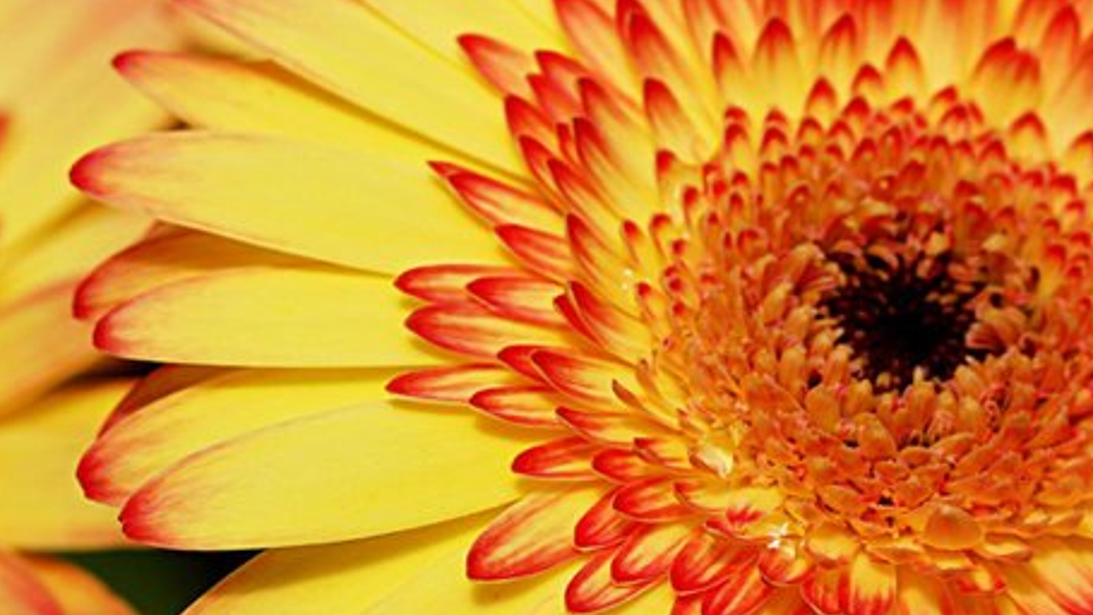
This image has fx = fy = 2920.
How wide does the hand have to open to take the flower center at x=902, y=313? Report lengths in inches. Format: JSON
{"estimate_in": 0.4}
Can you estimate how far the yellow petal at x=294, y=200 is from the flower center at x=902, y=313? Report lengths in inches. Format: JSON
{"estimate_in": 1.6}
